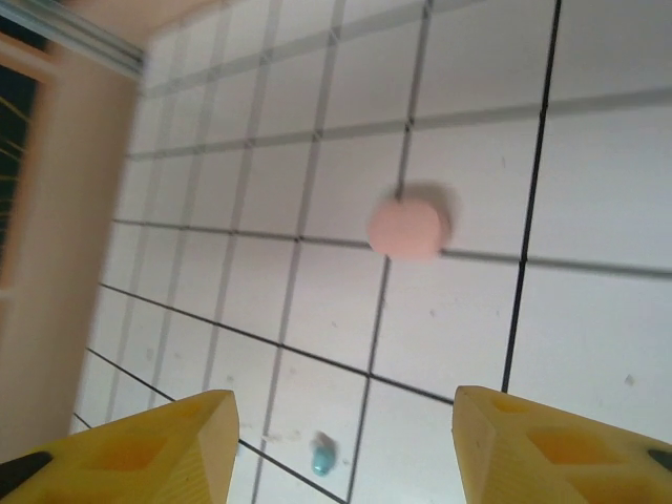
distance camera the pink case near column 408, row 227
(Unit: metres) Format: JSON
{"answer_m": 0.29}
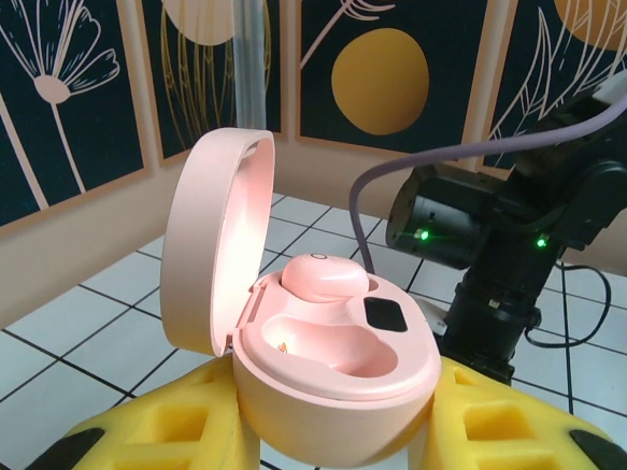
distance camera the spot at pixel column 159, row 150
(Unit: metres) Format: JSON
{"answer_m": 0.68}
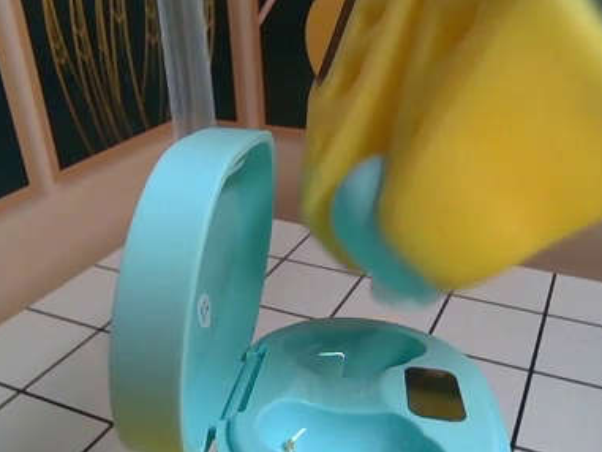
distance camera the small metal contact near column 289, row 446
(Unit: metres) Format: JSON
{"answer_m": 0.08}
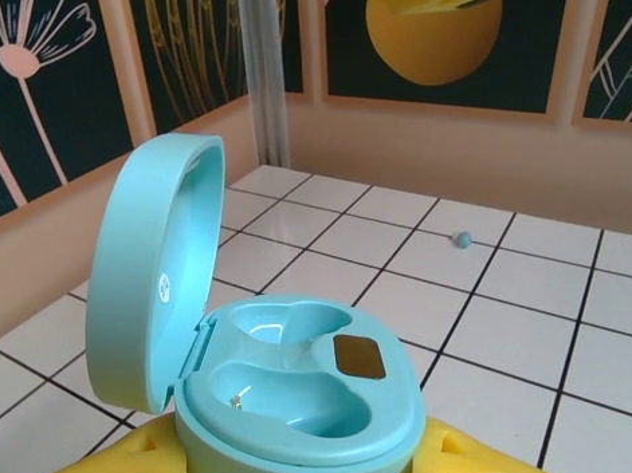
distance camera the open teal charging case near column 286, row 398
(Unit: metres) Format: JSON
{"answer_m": 0.08}
